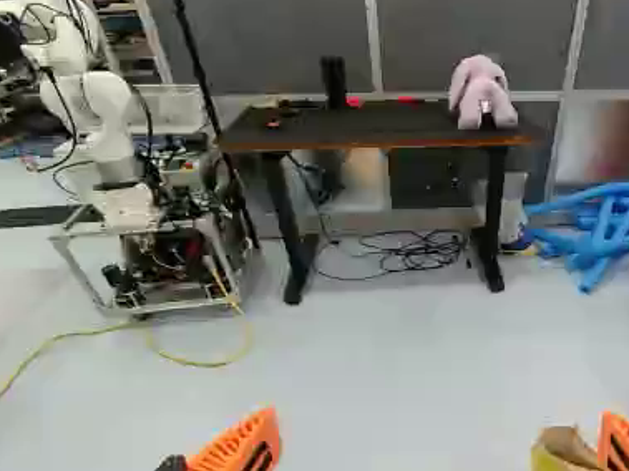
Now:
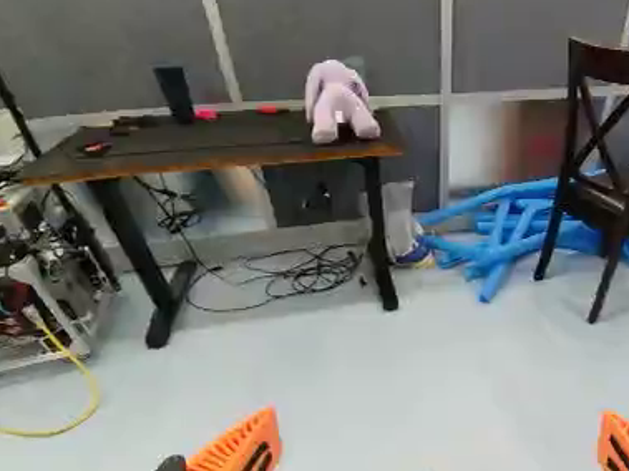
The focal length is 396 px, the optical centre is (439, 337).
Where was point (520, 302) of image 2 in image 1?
[621, 296]
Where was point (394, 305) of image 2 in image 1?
[499, 288]
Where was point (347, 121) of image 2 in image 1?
[491, 111]
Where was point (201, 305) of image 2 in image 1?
[325, 273]
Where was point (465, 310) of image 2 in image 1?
[566, 299]
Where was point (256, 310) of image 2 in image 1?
[372, 281]
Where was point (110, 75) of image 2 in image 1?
[274, 62]
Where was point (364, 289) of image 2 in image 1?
[469, 271]
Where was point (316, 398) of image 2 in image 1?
[434, 361]
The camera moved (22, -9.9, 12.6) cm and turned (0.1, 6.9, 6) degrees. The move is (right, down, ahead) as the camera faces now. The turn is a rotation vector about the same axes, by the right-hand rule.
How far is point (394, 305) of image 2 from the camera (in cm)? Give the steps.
Match in image 1: (499, 288)
Lens distortion: small
Corrected for the turn = (499, 288) rotated by (-0.1, -6.9, -6) degrees = (446, 286)
Shift in x = 446 − 394 = 52 px
Pixels from centre = 446 − 439 = 7 px
Depth = (focal length × move right − pixels from centre × move ahead) ÷ shift = (396 × 22 − 7 × 12.6) ÷ 52 = (8712 − 88.2) ÷ 52 = 8623.8 ÷ 52 = 165.8 cm
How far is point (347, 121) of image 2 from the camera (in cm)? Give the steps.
Match in image 1: (491, 111)
Lens distortion: small
Corrected for the turn = (491, 111) rotated by (-0.1, -6.9, -6) degrees = (419, 111)
Shift in x = 419 − 347 = 72 px
Pixels from centre = 419 − 439 = -20 px
Depth = (focal length × move right − pixels from centre × move ahead) ÷ shift = (396 × 22 − (-20) × 12.6) ÷ 72 = (8712 − (-252)) ÷ 72 = 8964 ÷ 72 = 124.5 cm
